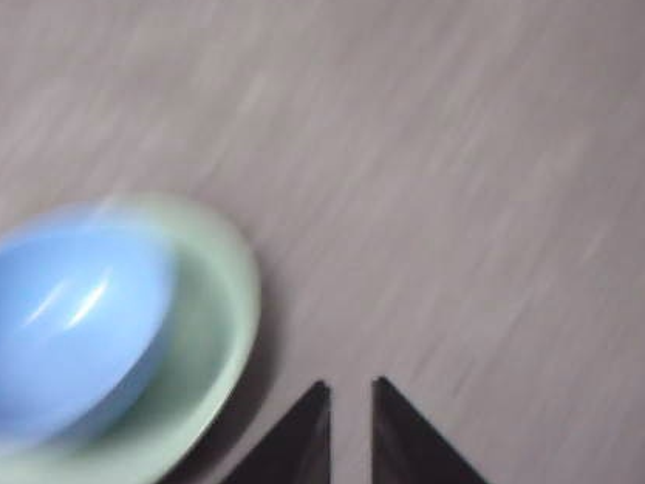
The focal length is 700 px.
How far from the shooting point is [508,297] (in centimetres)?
41.2

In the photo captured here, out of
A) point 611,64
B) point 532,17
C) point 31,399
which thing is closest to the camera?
point 31,399

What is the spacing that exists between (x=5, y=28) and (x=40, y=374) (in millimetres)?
428

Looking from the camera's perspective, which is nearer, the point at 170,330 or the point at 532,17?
the point at 170,330

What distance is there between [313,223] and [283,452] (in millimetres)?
381

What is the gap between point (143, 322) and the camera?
41.2 centimetres

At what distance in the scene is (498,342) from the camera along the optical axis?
39.3 centimetres

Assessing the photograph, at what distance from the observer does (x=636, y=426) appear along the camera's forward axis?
13.82 inches

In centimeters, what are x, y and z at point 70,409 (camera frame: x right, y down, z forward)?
(-14.2, 9.4, 40.1)

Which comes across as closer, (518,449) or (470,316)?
(518,449)

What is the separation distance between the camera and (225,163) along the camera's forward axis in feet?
1.729

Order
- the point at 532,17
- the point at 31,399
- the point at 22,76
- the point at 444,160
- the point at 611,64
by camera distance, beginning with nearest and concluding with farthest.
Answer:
the point at 31,399
the point at 444,160
the point at 611,64
the point at 532,17
the point at 22,76

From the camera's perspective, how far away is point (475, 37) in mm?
583

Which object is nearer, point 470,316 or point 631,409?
point 631,409

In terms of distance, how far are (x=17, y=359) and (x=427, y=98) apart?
0.341 metres

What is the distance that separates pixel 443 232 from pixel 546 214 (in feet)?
0.225

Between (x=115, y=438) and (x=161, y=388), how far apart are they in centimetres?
3.5

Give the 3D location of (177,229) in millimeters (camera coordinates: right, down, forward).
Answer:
(-98, -8, 472)

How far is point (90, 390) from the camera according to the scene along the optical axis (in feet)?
1.331

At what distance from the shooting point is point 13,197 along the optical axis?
53.7 cm

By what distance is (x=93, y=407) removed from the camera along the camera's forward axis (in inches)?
13.30

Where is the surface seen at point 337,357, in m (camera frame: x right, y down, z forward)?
(0.009, 0.067, 0.403)

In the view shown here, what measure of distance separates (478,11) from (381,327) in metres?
0.336
